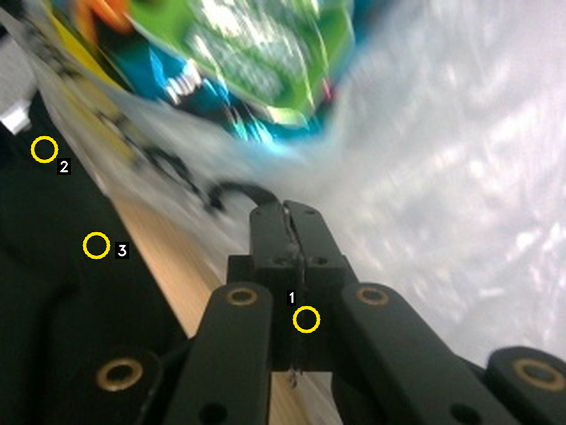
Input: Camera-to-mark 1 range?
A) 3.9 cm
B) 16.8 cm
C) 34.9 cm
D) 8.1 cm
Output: D) 8.1 cm
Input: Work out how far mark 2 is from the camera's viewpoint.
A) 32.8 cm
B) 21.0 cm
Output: A) 32.8 cm
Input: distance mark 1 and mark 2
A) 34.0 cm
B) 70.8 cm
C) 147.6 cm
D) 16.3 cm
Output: A) 34.0 cm
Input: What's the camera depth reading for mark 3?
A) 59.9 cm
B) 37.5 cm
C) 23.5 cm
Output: C) 23.5 cm
